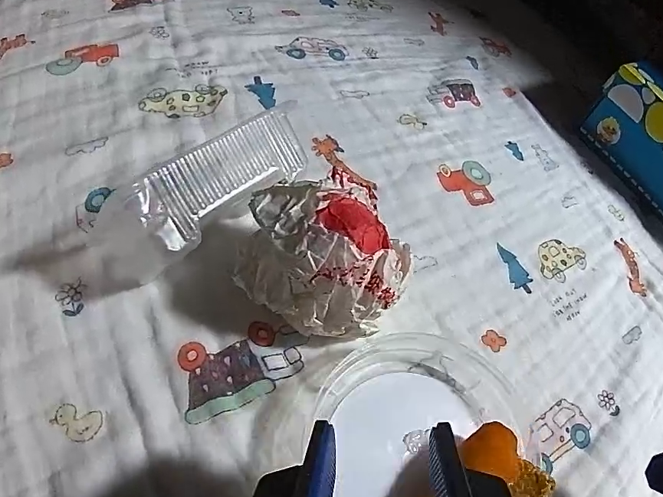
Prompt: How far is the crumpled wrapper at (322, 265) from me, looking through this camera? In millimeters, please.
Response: The depth is 146 mm.

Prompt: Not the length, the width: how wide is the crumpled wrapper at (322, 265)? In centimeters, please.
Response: Maybe 6.0 cm.

